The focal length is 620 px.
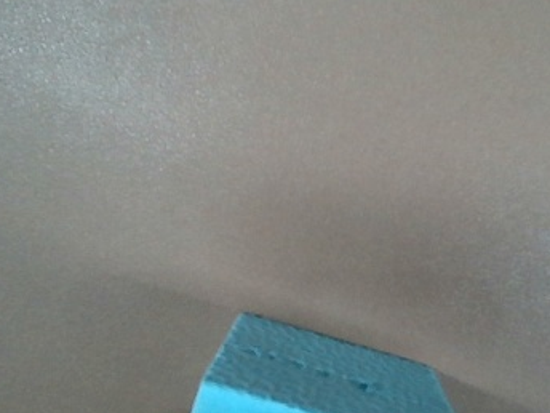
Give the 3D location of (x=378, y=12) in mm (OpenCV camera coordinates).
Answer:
(29, -53, 173)

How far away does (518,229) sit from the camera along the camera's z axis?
0.174 m

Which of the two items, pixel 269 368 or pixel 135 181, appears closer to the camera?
pixel 269 368

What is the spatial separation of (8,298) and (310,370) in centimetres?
9.4

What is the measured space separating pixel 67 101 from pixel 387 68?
0.089m

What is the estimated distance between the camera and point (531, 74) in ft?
0.560

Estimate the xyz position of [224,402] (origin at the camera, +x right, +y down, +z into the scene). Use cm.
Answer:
(-1.0, 3.9, 12.3)

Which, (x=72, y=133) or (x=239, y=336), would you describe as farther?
(x=72, y=133)

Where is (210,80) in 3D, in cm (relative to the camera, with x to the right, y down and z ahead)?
(-1.7, -3.4, 17.7)

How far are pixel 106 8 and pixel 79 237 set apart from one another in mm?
63

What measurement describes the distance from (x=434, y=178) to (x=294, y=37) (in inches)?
2.16

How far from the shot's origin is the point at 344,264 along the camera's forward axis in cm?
17.8

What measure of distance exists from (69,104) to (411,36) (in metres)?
0.096

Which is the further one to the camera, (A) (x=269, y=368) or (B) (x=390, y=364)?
(B) (x=390, y=364)

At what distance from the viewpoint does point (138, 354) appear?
0.185 metres

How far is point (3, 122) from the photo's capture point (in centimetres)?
18.2

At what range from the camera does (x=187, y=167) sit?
0.589ft

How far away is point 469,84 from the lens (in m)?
0.172

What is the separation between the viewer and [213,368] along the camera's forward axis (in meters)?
0.132

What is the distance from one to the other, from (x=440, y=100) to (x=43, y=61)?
0.110m

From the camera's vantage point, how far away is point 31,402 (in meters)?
0.188
